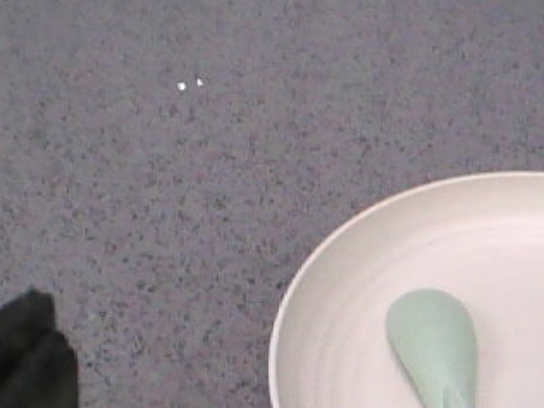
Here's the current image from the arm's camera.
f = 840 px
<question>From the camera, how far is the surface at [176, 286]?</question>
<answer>410 millimeters</answer>
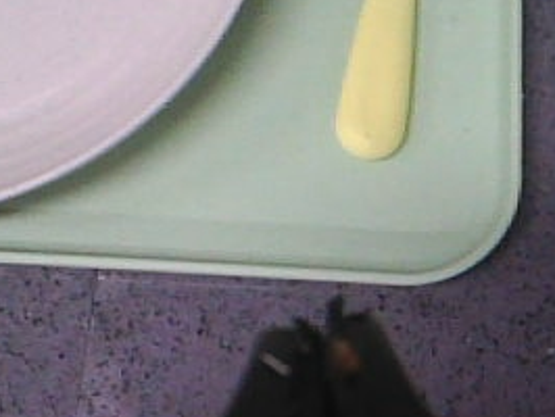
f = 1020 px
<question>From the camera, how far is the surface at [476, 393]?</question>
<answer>307 millimeters</answer>
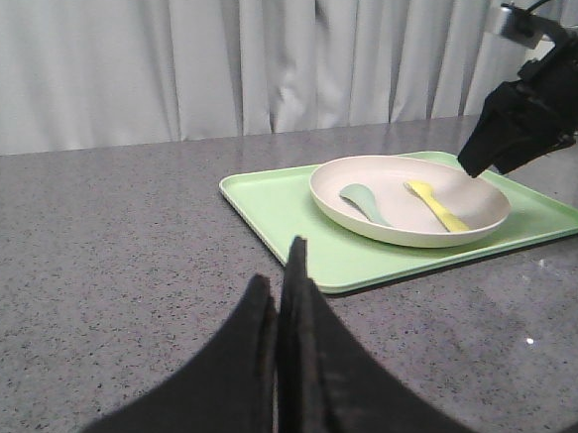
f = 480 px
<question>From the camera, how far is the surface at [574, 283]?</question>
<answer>455 millimeters</answer>
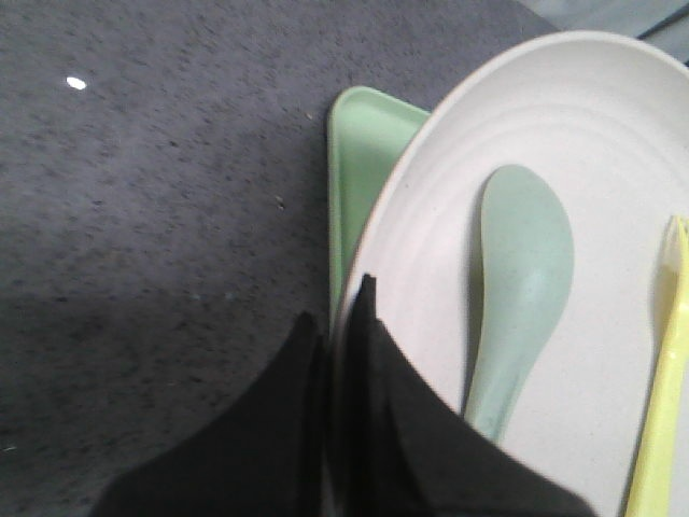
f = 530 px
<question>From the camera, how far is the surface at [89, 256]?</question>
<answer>219 millimeters</answer>
